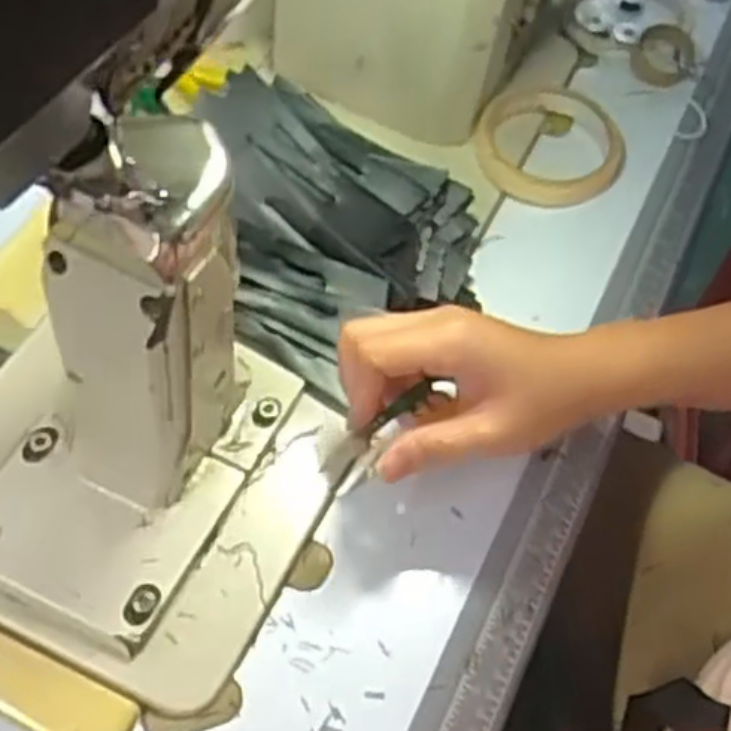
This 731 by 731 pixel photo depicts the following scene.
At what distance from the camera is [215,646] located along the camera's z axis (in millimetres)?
441

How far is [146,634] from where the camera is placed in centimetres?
43.6

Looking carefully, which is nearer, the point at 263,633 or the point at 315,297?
the point at 263,633

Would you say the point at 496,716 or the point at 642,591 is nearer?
the point at 496,716

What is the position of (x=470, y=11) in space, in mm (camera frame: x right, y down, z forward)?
(56, -187, 521)

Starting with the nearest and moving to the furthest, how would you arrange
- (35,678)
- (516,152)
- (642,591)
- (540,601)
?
(35,678)
(540,601)
(642,591)
(516,152)

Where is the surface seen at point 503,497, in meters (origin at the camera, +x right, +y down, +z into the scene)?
(0.068, 0.065, 0.481)

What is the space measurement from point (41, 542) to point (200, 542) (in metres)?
0.070

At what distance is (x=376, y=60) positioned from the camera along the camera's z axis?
57.0 cm

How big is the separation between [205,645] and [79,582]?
2.44 inches

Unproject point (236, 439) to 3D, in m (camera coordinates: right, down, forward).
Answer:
(-0.062, 0.036, 0.483)

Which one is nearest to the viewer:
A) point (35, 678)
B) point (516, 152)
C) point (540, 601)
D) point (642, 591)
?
point (35, 678)

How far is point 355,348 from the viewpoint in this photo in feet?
1.411

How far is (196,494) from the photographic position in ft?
1.529

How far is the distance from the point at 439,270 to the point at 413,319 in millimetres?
111

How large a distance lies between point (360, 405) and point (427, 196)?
0.153m

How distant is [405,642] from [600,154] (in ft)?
1.135

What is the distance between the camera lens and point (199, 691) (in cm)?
43.1

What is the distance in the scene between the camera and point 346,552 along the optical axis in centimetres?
46.9

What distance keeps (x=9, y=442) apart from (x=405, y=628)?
20.7 cm

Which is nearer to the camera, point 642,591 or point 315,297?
point 315,297

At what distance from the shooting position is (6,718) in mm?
425

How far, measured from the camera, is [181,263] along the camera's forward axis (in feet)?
1.142
